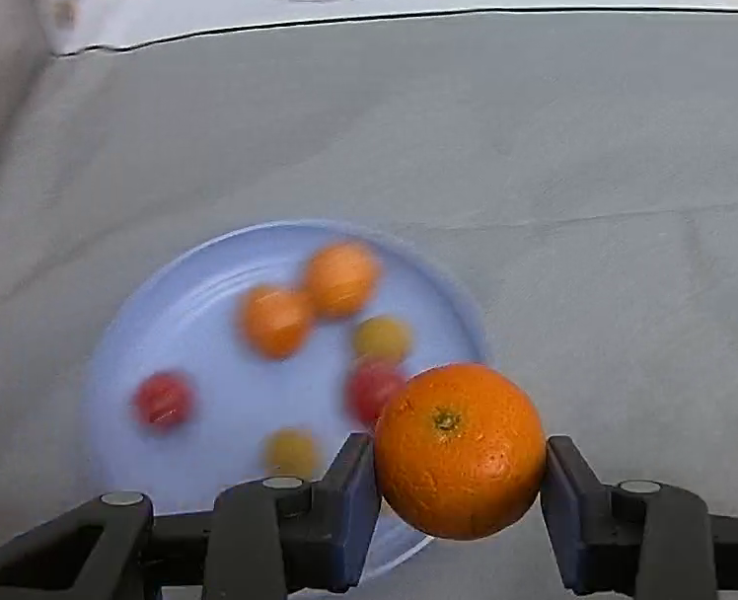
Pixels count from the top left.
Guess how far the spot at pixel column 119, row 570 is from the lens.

approx. 0.080 m

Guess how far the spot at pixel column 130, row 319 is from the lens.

approx. 0.368 m

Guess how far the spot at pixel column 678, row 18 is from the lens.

approx. 0.522 m

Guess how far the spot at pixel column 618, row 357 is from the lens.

approx. 0.368 m

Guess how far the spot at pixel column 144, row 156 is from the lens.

approx. 0.464 m

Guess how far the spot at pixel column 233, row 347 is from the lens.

approx. 0.378 m

